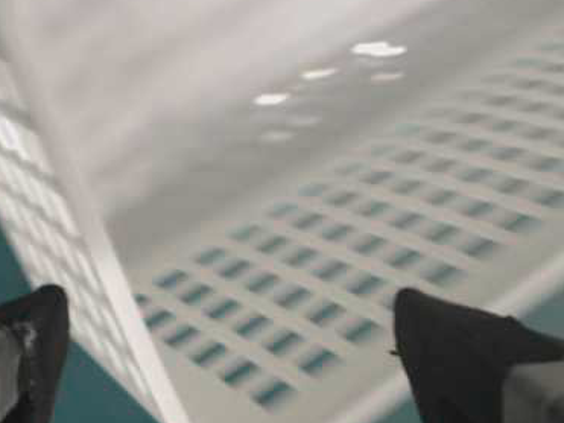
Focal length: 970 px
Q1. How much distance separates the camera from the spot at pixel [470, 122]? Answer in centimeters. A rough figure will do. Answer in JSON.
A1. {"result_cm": 36}

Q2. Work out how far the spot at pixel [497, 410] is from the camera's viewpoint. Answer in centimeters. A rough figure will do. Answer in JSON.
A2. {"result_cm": 12}

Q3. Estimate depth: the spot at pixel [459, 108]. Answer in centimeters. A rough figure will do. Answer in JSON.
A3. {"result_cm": 37}

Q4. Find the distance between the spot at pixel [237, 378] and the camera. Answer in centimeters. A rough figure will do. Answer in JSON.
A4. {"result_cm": 26}

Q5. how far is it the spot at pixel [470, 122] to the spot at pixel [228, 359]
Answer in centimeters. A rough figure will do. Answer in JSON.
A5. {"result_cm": 15}

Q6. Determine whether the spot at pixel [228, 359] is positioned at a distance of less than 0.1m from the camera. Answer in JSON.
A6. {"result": false}

